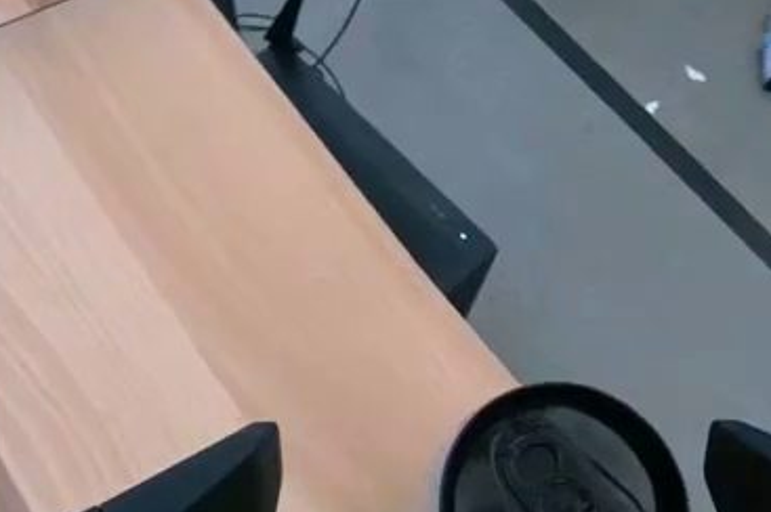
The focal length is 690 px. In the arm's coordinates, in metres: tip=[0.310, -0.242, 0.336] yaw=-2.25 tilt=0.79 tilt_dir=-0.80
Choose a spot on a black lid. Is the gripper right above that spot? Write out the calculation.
Black lid: at (561, 496)
Going straight down, the gripper lands at: (464, 493)
Offset right in the image: about 0.021 m
Offset up in the image: about 0.001 m
Image right, in the arm's axes = (cos(yaw), sin(yaw)) = (cos(-2.25), sin(-2.25)) = (-0.628, -0.778)
Image up, in the arm's axes = (-sin(yaw), cos(yaw)) = (0.778, -0.628)
Move = offset right * image right + offset up * image up = 0.021 * (-0.628, -0.778) + 0.001 * (0.778, -0.628) = (-0.012, -0.017) m
New position = tip + move = (0.310, -0.242) + (-0.012, -0.017) = (0.298, -0.259) m
Distance to move = sqrt((-0.012)^2 + (-0.017)^2) = 0.021 m
Lined up (within 0.02 m)? 0.021 >= 0.02, so no
